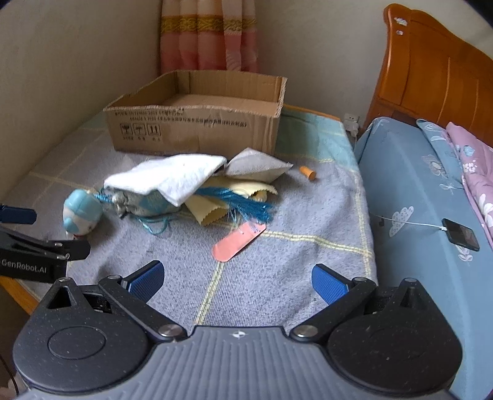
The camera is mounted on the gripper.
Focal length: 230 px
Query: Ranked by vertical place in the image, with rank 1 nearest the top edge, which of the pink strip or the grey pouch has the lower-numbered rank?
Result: the grey pouch
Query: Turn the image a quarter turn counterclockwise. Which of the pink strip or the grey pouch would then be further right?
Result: the pink strip
